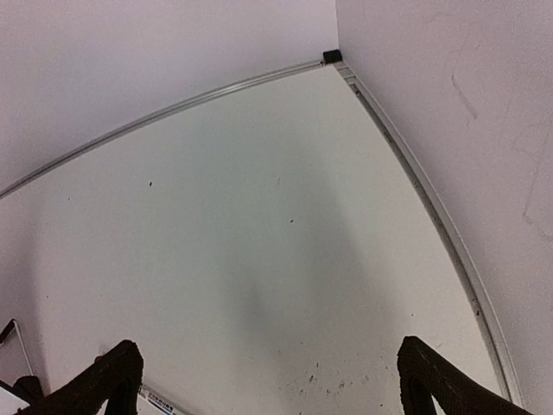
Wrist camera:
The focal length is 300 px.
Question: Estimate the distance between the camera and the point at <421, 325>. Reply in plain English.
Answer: I'd say 8.7 in.

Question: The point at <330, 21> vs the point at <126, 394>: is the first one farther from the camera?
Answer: yes

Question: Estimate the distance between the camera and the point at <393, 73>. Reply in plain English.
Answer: Depth: 12.7 in.

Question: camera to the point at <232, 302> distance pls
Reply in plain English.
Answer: About 10.6 in.

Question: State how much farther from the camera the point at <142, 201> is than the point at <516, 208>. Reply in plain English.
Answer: Something like 7.4 in.

